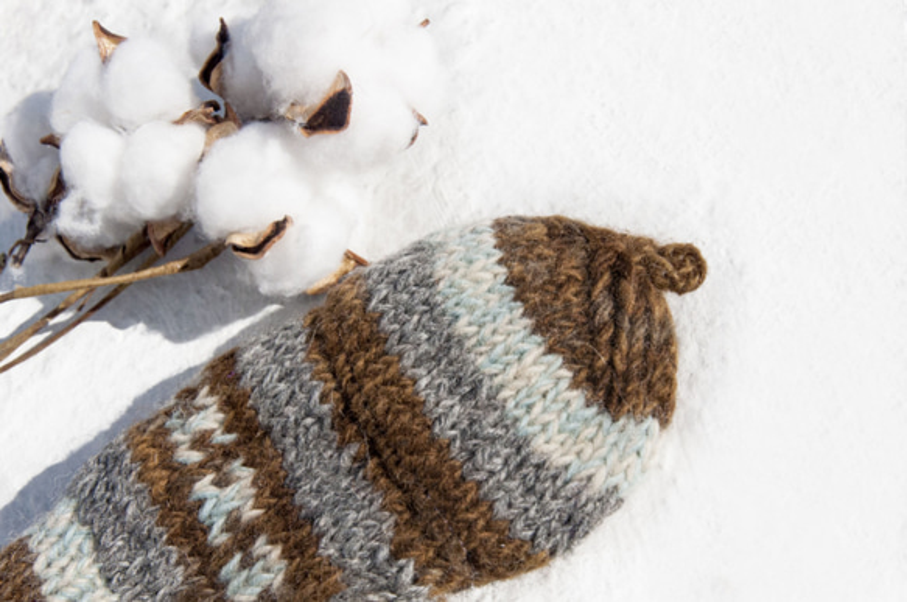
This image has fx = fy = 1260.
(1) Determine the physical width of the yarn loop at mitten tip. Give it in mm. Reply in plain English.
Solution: Roughly 15 mm.
